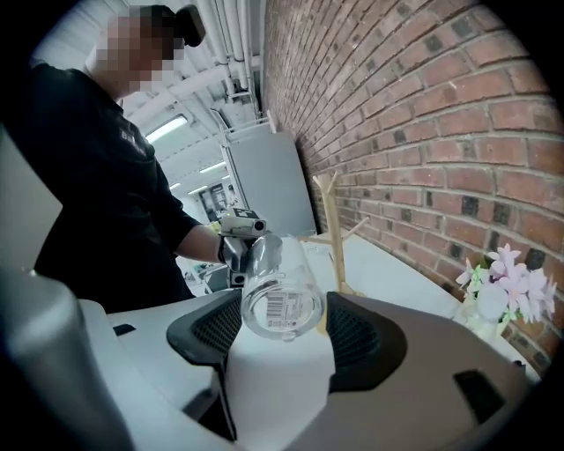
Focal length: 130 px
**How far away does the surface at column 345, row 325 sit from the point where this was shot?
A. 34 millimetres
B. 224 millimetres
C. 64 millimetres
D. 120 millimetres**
C

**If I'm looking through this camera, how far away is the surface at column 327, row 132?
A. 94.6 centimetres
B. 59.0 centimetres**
B

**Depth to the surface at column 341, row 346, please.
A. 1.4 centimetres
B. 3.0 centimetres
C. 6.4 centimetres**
C

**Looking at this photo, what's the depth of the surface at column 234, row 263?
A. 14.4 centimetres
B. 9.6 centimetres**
A

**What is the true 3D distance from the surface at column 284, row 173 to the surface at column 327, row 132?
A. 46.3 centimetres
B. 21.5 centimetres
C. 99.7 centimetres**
A

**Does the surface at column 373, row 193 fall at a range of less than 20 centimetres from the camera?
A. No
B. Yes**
A

